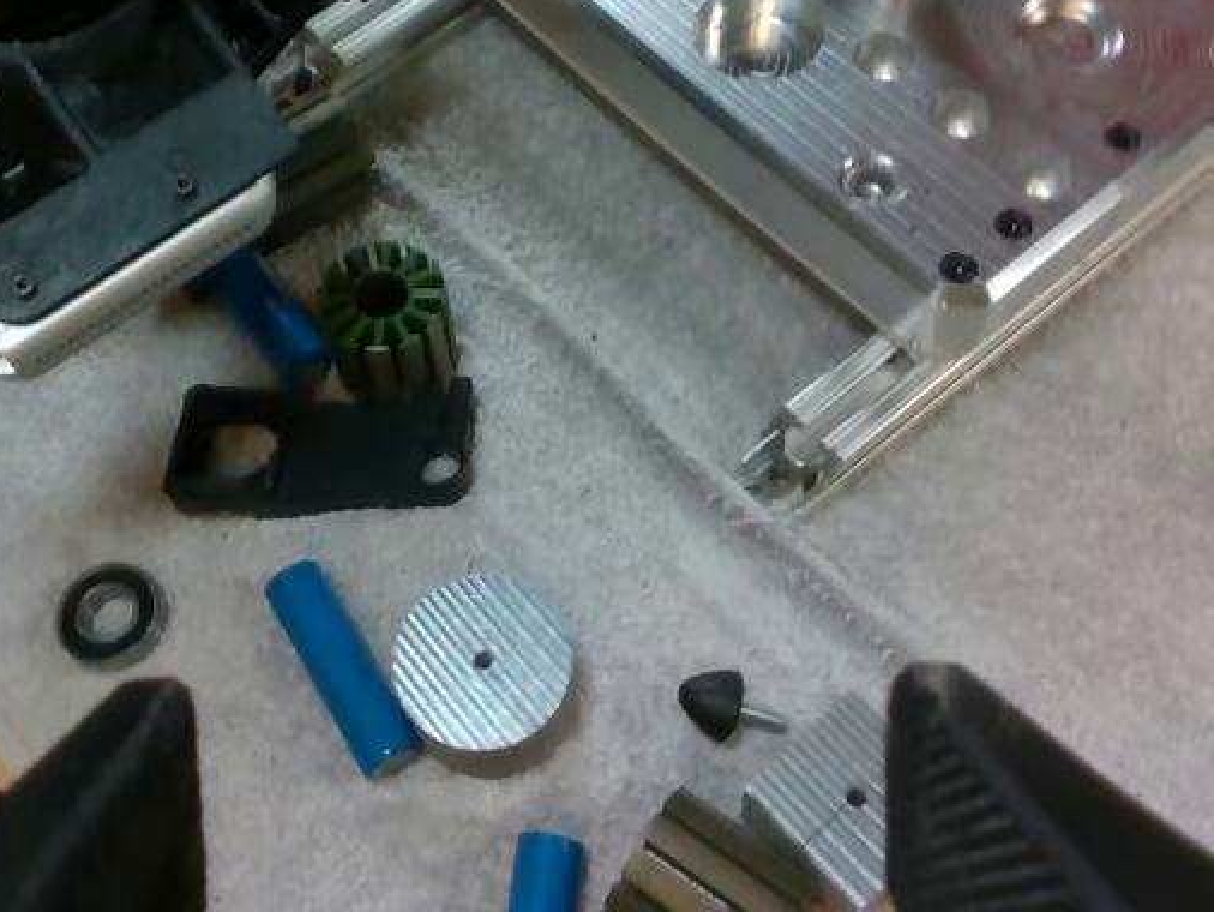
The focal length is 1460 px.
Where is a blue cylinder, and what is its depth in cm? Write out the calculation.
Location: (375, 726)
Endpoints: (288, 570), (397, 767)
Span in the image = sqrt((397 - 288)^2 + (767 - 570)^2) = 225 px
True span: about 6.5 cm
Distance = focal length * true span / span in the image = 1460 * 6.5 / 225 = 42.2 cm
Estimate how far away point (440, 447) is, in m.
0.446
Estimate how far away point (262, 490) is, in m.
0.445
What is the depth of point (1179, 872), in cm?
7.9
